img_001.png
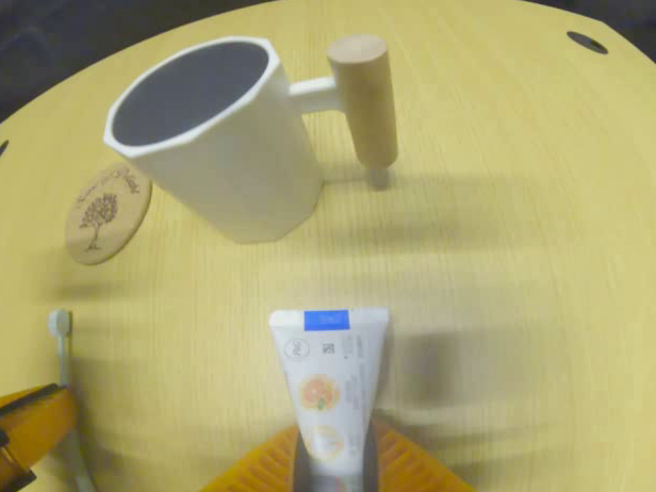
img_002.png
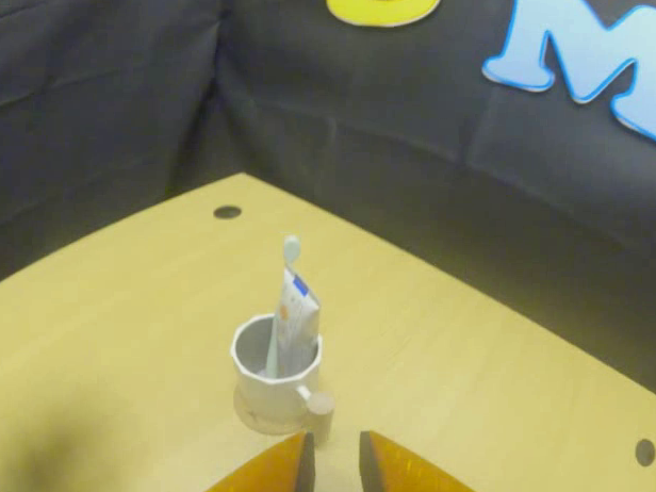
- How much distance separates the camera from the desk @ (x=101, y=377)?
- 314 mm
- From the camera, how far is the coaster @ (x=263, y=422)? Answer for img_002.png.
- 290 mm
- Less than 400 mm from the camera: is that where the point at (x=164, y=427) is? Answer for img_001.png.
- yes
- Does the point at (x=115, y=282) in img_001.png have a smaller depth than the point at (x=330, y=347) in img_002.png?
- yes
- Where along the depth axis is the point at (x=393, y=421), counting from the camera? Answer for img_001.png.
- 147 mm
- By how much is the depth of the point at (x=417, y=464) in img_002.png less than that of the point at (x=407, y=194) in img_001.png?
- 98 mm
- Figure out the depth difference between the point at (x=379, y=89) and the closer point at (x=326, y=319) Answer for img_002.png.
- 143 mm
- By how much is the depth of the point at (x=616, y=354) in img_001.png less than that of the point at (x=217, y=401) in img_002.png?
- 186 mm
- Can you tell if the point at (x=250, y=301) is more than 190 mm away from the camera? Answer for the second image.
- yes
